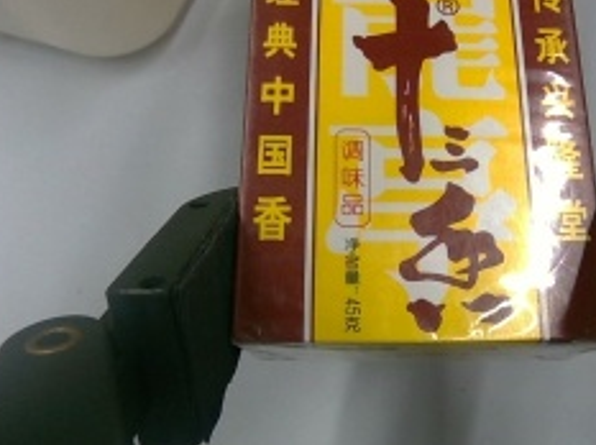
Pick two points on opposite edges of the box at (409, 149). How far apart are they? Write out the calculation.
True size ≈ 5.3 cm
Edges: (244, 149), (589, 149)
Size in pixels = 589 - 244 = 345 px
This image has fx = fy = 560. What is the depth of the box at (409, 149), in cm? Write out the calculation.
Depth = focal length · true size / size in pixels = 560 · 5.3 / 345 = 8.6 cm
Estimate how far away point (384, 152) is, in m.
0.08
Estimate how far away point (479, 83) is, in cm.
8.8
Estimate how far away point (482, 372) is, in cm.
14.4
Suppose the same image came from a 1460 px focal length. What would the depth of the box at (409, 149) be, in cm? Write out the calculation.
Depth = focal length · true size / size in pixels = 1460 · 5.3 / 345 = 22.4 cm
